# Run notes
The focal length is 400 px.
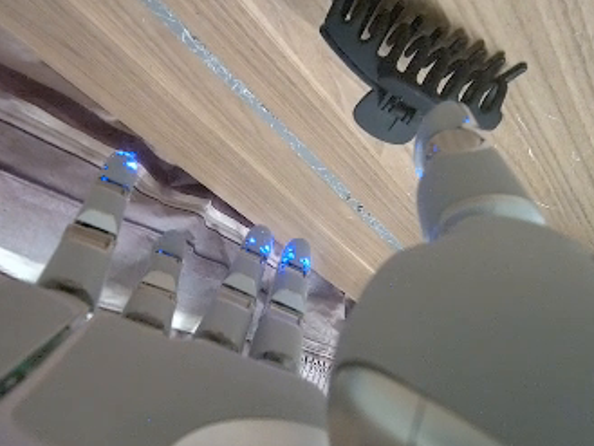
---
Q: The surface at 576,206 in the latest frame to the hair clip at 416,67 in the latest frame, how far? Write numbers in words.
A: one hundred eighty-five millimetres
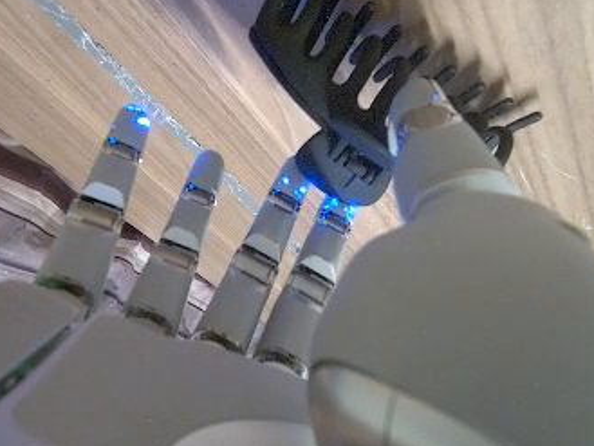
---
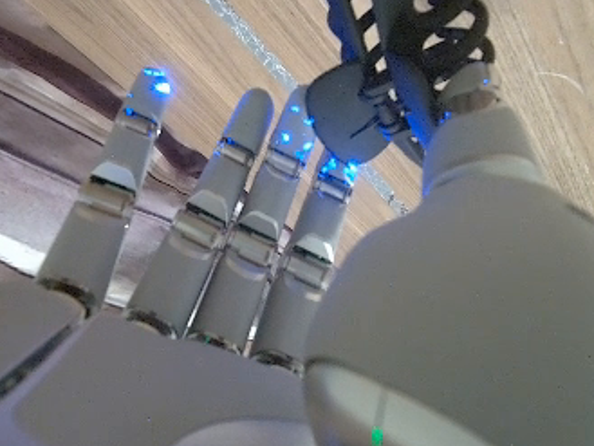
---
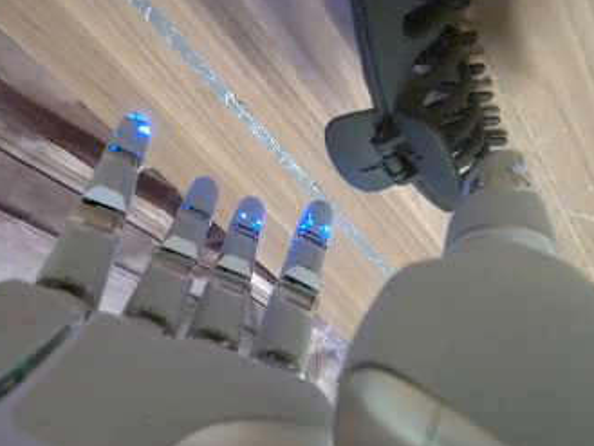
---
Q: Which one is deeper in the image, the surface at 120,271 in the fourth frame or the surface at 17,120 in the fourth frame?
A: the surface at 120,271 in the fourth frame
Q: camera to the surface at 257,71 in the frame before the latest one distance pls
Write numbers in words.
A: three hundred eighteen millimetres
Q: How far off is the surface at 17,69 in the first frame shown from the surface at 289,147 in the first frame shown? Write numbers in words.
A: three hundred thirty-two millimetres
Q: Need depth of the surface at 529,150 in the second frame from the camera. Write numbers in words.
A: one hundred ninety-three millimetres
